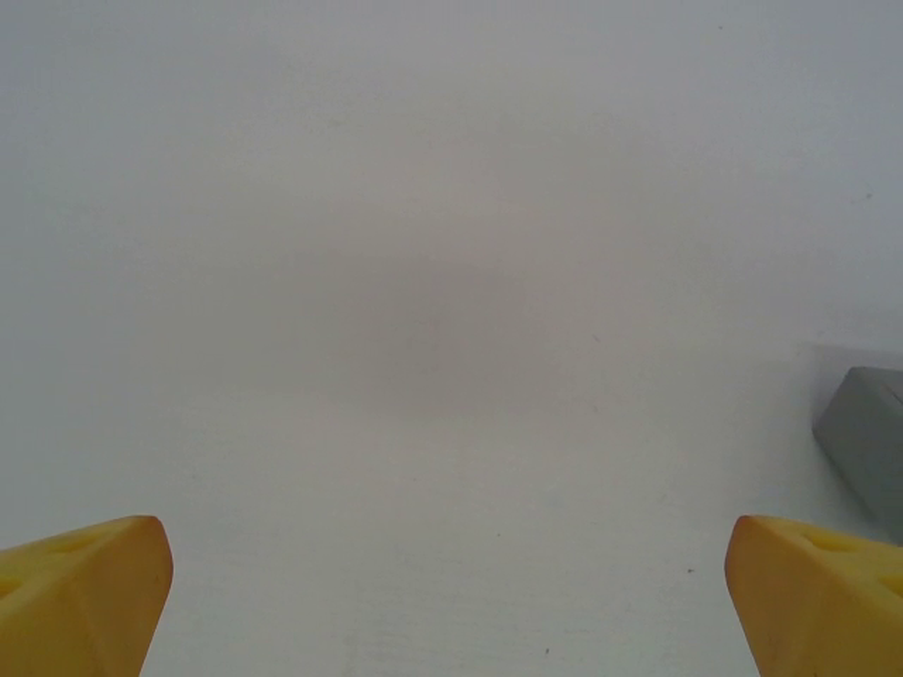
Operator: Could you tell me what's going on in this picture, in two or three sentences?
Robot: The view looks down on a mostly bare, pale surface with a few small dark specks on it. Two yellow-orange gripper fingers poke in at the lower left and lower right corners. A grey, block-like object is partly visible at the right edge.
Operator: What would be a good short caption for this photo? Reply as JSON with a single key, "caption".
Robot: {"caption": "An open gripper over a nearly empty pale surface"}
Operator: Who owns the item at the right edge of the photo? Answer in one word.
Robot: Unknown
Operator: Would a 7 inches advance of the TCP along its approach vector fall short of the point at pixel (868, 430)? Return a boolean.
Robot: False
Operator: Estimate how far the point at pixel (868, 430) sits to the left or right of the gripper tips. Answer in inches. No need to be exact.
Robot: Right by 7 inches
